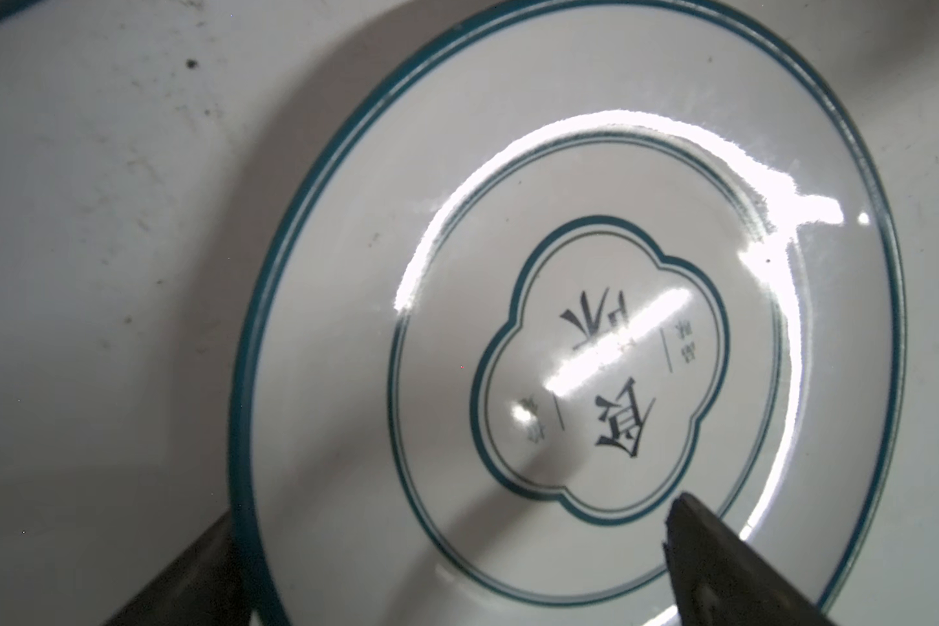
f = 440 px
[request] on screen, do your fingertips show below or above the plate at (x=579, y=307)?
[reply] below
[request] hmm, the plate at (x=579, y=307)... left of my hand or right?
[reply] right
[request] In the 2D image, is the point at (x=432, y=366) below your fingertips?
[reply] no
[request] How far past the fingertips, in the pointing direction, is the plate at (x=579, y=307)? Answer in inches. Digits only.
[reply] 1.3
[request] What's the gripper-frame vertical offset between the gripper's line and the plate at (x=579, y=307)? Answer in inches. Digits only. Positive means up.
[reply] 1.1
